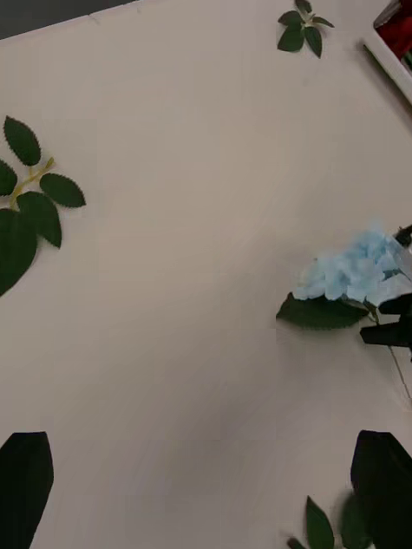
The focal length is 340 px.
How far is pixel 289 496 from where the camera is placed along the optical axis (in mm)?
356

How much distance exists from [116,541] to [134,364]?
14.3 centimetres

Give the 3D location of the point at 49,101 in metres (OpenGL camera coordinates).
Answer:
(-0.166, 0.184, -0.354)

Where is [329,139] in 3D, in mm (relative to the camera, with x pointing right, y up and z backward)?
(199, 220, -549)

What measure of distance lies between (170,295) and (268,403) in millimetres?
161

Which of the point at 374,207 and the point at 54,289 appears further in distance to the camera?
the point at 374,207

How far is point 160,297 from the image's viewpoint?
0.35 m

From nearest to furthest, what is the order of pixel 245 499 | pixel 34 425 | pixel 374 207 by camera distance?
pixel 34 425
pixel 245 499
pixel 374 207

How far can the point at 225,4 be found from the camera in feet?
1.72

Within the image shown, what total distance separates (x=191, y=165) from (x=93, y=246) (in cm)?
16.1

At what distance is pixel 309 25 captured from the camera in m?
0.60

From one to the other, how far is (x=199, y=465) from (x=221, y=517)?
52mm

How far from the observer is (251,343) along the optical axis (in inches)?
15.16

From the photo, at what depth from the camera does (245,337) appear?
383 mm

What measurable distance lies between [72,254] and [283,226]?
0.27 m

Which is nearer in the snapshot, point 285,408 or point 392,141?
point 285,408

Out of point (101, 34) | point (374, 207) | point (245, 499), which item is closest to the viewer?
point (245, 499)

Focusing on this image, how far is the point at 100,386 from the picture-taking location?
305 millimetres

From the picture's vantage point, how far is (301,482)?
0.37 metres

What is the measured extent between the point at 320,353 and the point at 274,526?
19.2cm

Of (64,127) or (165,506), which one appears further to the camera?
(64,127)

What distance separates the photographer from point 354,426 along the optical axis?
41.7cm

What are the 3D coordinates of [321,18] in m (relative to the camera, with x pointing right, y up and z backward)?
(0.212, 0.472, -0.619)
